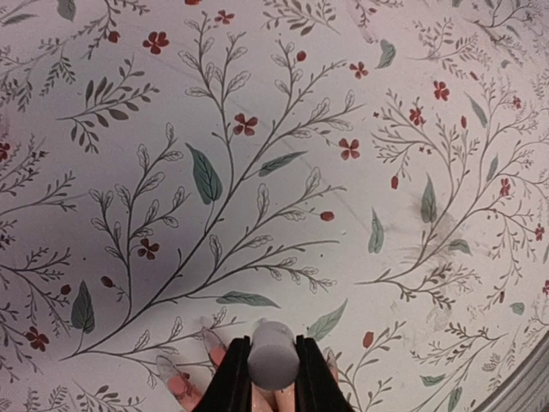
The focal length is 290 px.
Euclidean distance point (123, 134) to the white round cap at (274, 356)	14 centimetres
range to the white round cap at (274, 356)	8 centimetres
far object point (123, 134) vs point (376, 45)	Point (376, 45)
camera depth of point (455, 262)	18 centimetres
